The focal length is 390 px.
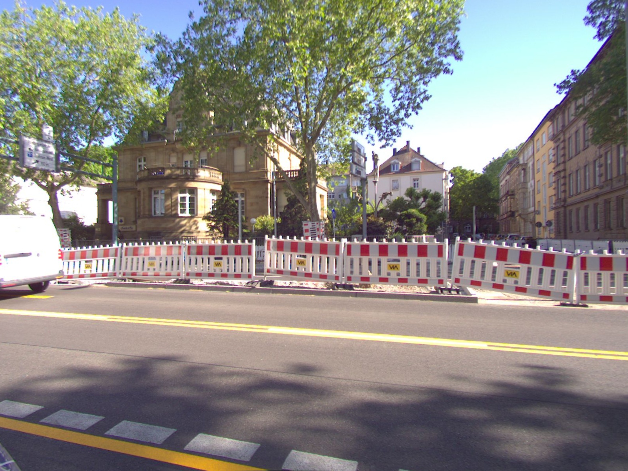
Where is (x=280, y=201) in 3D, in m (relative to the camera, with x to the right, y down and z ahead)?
(-3.06, -2.96, 35.23)

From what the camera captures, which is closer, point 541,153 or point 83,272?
point 83,272

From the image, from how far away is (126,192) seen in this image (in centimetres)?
3813

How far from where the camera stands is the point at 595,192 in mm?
34086

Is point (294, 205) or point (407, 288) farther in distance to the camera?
point (294, 205)

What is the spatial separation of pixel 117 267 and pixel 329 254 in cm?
2151

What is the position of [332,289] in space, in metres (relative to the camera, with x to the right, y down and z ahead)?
(0.49, 1.47, 11.14)

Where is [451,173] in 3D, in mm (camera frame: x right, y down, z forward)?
(22894, -10153, 67412)

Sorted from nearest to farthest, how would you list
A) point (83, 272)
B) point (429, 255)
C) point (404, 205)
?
point (429, 255) < point (83, 272) < point (404, 205)

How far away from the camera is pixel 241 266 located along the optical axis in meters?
23.2

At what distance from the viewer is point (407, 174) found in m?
64.7

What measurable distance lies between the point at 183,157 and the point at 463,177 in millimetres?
47014

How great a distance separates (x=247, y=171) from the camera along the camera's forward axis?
35.1m

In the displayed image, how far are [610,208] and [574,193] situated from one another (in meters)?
9.08

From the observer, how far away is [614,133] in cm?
2159

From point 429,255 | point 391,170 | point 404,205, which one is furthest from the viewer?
point 391,170

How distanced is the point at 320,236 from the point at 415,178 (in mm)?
45333

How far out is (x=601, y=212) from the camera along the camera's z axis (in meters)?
32.1

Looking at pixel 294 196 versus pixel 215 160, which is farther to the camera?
pixel 215 160

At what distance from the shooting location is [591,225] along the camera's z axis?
3535cm

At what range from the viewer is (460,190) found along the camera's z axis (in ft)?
226

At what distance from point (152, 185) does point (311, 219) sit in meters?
14.3

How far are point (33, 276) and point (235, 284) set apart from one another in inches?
224
